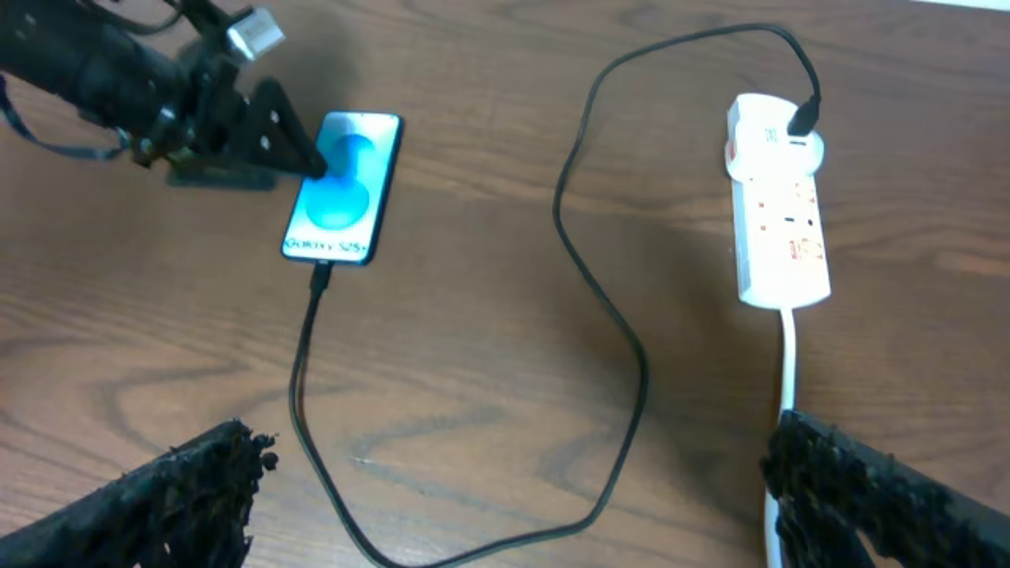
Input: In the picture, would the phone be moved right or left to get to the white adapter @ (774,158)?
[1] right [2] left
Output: 1
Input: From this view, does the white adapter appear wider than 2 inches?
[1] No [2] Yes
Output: 2
